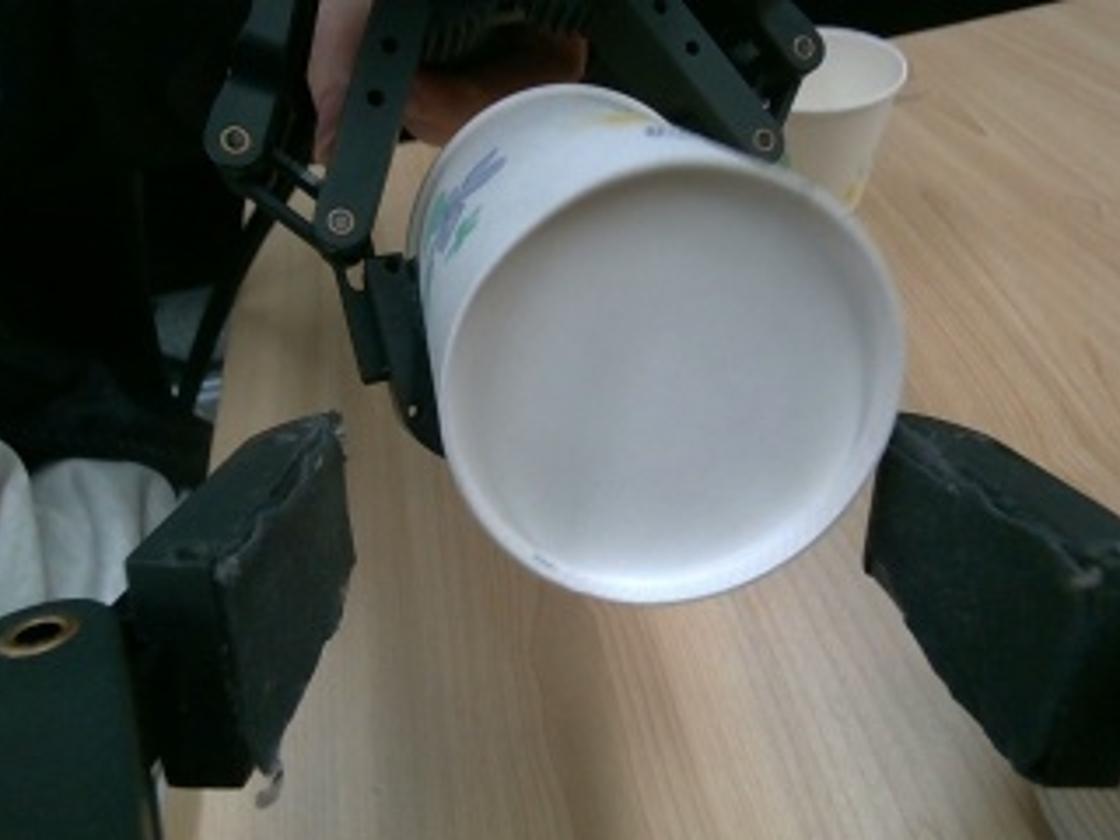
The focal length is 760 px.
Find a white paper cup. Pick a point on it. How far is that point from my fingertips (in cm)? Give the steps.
Where the fingertips would meet: at (607, 477), depth ≈ 11.2 cm
White paper cup: at (666, 341), depth ≈ 9.7 cm
Forward = object depth - fingertip depth = 9.7 - 11.2 = -1.5 cm
Right of the fingertips ≈ 0.6 cm
Down from the fingertips ≈ -1.9 cm
Straight-line distance = √(forward² + right² + down²) = √((-1.5)² + 0.6² + (-1.9)²) = 2.5 cm
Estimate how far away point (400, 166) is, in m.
0.443
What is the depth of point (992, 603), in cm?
7.6
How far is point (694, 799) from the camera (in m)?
0.205
